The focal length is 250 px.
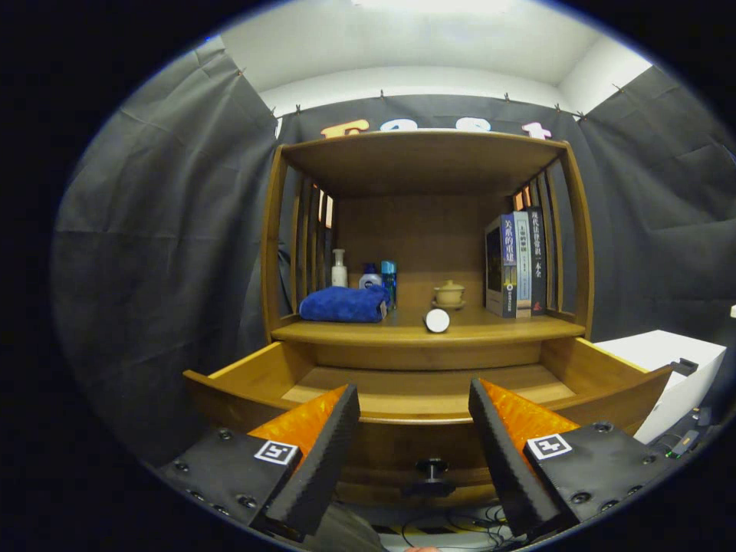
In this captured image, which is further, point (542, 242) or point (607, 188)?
point (607, 188)

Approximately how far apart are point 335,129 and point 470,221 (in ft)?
3.629

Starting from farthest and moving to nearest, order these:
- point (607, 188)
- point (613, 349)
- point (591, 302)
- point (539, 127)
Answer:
point (539, 127), point (607, 188), point (613, 349), point (591, 302)

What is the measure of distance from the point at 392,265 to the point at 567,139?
5.057ft

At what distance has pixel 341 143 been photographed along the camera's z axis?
0.431m

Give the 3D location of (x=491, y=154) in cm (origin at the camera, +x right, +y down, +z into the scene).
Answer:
(24.3, -29.9, 42.1)

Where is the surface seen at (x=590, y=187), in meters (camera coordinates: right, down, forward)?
(1.227, -0.621, 0.921)

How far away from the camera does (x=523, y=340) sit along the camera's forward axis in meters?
0.332

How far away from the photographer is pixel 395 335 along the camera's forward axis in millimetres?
403

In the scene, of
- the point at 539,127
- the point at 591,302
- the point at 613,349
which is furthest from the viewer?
the point at 539,127

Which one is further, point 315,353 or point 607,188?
point 607,188

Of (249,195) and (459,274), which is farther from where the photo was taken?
(249,195)

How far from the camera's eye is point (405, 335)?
40.0 centimetres

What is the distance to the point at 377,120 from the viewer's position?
3.932ft

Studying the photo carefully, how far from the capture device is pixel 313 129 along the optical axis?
1.269 metres

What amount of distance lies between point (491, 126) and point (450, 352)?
143.1 cm

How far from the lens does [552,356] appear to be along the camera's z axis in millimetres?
378

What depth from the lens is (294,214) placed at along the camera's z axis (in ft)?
1.831

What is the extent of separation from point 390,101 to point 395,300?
4.638ft

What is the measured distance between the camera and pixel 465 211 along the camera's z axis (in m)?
0.696

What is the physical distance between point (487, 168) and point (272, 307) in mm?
578

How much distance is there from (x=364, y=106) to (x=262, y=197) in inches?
34.87

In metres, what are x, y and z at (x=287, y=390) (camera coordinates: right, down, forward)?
(-0.160, 0.236, 0.404)
